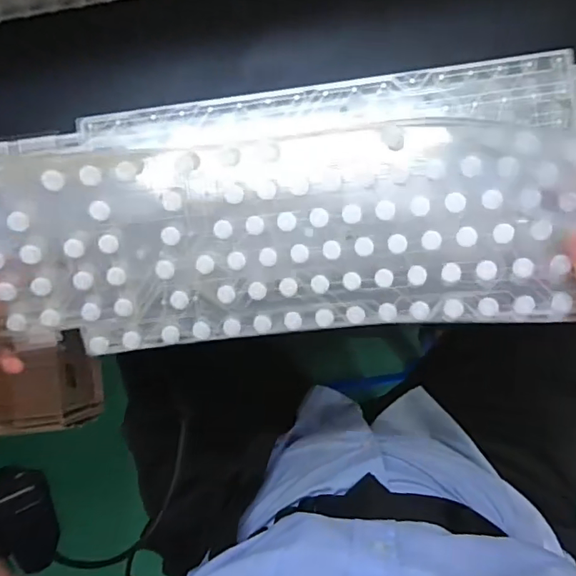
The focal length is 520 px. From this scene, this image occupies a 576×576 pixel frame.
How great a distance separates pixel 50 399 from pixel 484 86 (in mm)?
974

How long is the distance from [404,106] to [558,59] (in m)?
0.10

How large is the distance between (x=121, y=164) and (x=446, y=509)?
0.33m

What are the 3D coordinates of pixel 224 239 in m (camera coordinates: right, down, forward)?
(-0.035, -0.027, 0.314)

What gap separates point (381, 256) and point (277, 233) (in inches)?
2.45

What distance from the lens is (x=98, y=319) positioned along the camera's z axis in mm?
324

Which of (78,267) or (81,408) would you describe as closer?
(78,267)

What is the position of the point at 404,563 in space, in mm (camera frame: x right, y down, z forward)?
(69, 162, 287)

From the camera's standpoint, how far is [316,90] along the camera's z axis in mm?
352

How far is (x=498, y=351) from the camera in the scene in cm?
59.6

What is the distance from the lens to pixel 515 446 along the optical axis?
577 millimetres

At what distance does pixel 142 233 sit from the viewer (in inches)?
12.48

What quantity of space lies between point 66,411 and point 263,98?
90.2 cm

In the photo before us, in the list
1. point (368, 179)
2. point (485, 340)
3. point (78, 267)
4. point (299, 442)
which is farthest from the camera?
point (485, 340)

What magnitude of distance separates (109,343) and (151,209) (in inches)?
3.37

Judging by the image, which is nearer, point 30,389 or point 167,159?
point 167,159

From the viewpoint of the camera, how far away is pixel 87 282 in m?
0.32

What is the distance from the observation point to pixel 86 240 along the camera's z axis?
12.51 inches

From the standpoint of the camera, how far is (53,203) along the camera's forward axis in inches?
12.18

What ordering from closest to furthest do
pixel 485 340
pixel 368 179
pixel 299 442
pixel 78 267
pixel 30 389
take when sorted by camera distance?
pixel 368 179
pixel 78 267
pixel 299 442
pixel 485 340
pixel 30 389

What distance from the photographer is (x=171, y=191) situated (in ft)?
1.02

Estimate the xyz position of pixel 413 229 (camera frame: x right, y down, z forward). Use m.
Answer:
(0.071, -0.032, 0.285)
